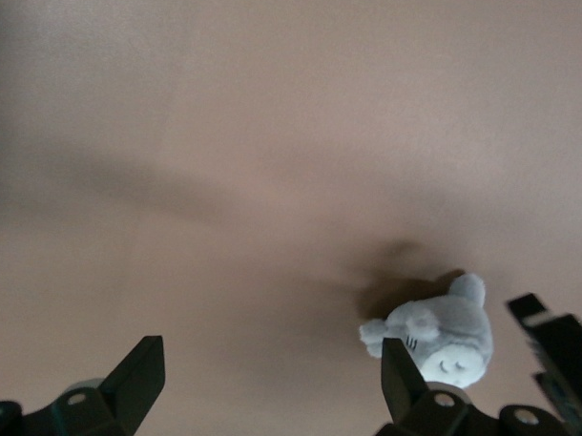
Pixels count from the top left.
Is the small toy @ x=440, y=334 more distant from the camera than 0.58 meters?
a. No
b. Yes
a. No
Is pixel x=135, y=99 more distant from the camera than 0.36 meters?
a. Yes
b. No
b. No
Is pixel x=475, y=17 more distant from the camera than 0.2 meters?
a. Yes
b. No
a. Yes
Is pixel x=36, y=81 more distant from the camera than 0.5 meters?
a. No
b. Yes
a. No
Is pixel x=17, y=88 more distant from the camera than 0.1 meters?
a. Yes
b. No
a. Yes
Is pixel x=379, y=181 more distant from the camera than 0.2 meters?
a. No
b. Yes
b. Yes
